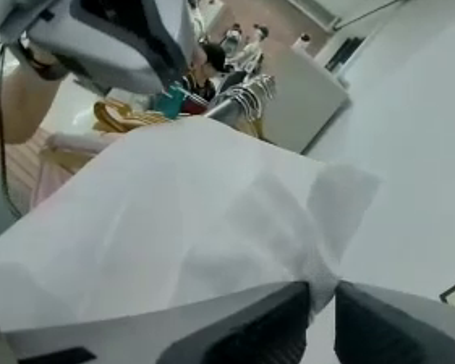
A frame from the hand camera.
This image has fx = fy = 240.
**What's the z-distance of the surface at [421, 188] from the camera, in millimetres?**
374

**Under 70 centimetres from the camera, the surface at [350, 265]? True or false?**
true

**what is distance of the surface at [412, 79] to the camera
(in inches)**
24.5

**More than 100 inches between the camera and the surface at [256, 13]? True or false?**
true

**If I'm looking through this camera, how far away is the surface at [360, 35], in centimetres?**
283.3

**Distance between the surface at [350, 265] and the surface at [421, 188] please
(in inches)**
9.0

